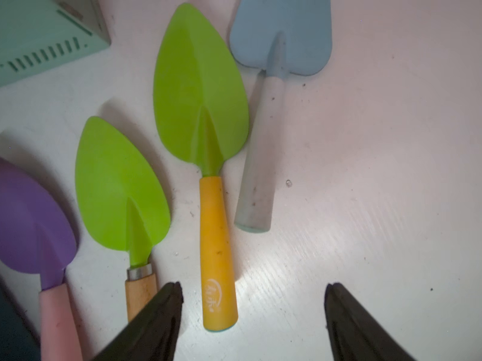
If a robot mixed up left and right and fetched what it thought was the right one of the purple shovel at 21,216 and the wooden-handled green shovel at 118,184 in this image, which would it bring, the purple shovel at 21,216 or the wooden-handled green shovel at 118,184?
the purple shovel
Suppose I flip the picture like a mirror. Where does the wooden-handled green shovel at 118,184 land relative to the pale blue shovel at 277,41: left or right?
right
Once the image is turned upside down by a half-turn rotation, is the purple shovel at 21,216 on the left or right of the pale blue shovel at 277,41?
right
